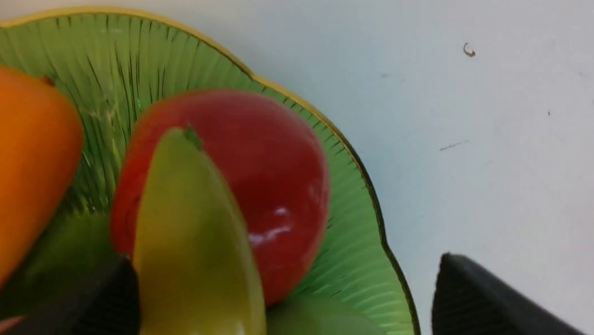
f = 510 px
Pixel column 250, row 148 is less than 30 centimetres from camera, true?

Yes

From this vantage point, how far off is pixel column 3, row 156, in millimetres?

143 millimetres

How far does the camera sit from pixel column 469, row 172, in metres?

0.334 metres

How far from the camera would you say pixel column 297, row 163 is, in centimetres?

15.5 centimetres

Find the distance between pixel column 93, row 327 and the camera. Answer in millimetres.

90 millimetres

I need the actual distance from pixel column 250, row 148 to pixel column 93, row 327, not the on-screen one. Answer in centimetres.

7.2 centimetres

